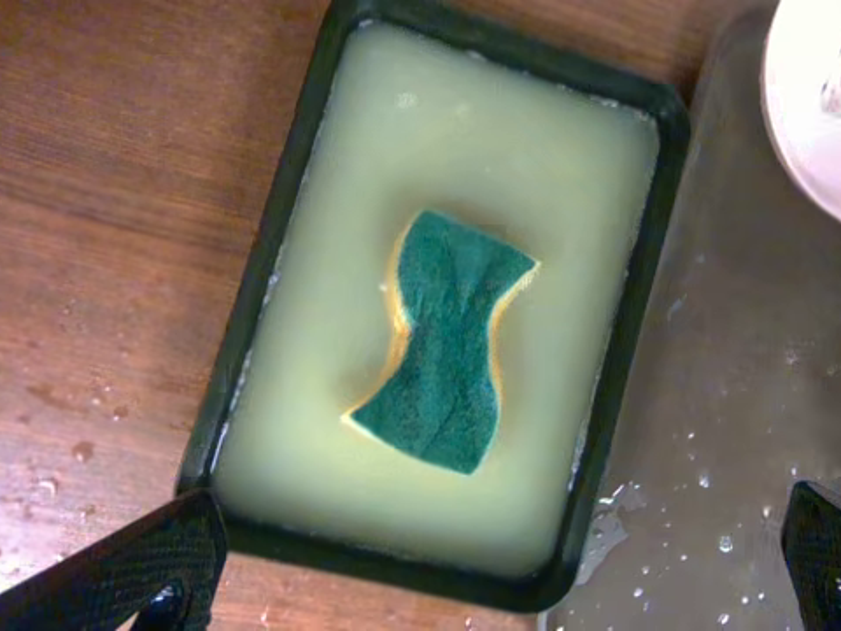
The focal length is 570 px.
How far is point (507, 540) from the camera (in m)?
0.309
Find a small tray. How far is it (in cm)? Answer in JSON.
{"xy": [621, 370], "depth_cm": 32.4}
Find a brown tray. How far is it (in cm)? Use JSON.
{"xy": [752, 474], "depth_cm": 33.4}
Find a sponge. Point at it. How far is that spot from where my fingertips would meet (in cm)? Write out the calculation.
Where the fingertips would meet: at (502, 517), depth ≈ 9.5 cm
Sponge: at (445, 342), depth ≈ 29.6 cm
Ahead = object depth − fingertip depth = 29.6 − 9.5 = 20.1 cm
Right of the fingertips ≈ -3.1 cm
Down from the fingertips ≈ -2.0 cm
Distance = √(ahead² + right² + down²) = √(20.1² + (-3.1)² + (-2.0)²) = 20.4 cm
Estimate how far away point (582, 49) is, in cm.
33.2
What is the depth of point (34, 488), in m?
0.272
